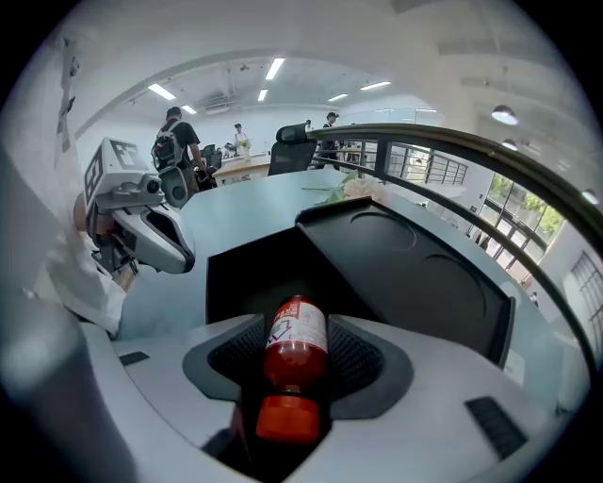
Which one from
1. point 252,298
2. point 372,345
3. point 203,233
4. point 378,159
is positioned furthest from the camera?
point 378,159

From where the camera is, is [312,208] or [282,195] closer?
[312,208]

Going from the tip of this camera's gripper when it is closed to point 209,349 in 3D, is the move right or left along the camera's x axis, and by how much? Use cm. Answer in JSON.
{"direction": "left", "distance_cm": 3.3}

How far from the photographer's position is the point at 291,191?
0.498 m

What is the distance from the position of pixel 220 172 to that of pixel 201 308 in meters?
1.378

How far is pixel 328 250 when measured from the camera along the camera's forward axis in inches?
5.54

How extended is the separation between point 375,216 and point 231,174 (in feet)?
4.520

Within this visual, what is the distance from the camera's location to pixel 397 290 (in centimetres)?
10.0

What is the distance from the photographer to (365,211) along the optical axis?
195mm

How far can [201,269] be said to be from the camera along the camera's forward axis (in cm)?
22.4

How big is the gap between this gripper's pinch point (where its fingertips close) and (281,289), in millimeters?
91

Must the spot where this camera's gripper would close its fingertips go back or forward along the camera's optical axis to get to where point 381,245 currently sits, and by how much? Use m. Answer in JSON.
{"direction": "forward", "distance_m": 0.034}

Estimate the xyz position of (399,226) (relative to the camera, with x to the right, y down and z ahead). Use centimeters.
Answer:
(13.2, -2.4, 16.4)

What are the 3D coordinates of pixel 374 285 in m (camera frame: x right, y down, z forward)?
(0.061, 0.033, 0.106)

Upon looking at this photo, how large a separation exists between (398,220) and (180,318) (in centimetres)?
33.7

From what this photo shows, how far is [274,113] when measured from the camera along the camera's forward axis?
130.77 inches

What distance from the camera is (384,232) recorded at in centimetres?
15.7

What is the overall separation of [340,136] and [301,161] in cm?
39.3

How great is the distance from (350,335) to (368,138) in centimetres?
80.7

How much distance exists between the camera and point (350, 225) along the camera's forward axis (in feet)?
0.564

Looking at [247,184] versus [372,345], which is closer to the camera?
[372,345]

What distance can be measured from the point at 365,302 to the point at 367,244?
6.8 centimetres

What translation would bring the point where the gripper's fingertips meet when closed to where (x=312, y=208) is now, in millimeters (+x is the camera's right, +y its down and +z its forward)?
(24, -101, 79)

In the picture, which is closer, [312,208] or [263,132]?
[312,208]

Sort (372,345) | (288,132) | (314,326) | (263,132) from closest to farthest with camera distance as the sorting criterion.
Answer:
(372,345)
(314,326)
(288,132)
(263,132)

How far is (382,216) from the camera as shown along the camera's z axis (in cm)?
18.4

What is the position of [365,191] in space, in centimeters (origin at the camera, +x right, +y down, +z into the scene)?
(14.8, -12.0, 29.4)
